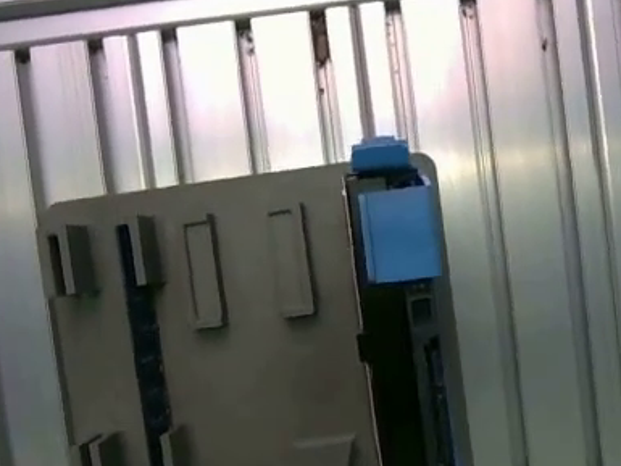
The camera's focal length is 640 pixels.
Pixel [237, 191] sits 34.3 centimetres from the camera.
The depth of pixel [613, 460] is 32.0 centimetres.
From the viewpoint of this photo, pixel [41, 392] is 36.2 centimetres away.
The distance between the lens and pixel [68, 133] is 36.6 centimetres.
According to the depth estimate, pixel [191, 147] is 35.8 centimetres from the camera.
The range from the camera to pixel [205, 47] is 35.8 centimetres.
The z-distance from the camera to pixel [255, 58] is 35.8 centimetres.
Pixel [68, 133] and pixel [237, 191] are 10.0 centimetres apart.
